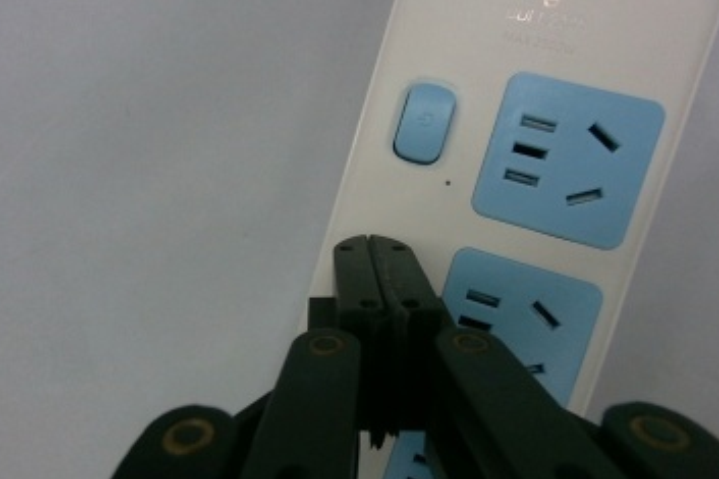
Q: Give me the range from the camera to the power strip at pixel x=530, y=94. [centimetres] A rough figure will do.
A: 10 cm
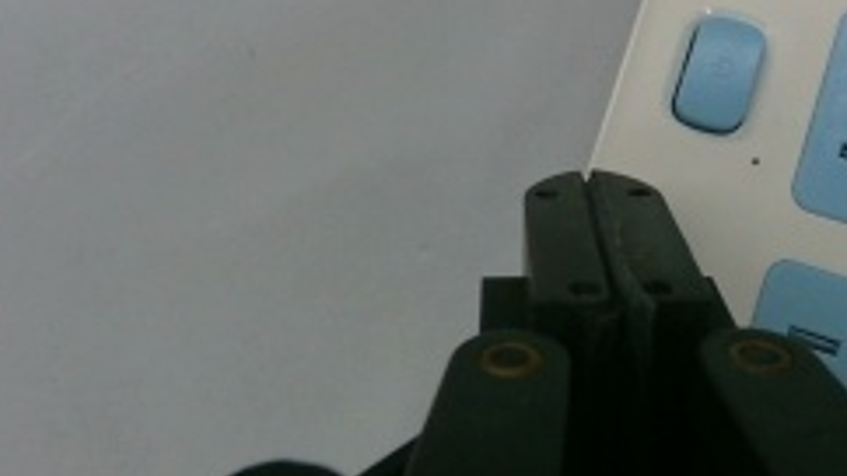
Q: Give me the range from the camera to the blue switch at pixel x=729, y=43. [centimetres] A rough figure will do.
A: 12 cm
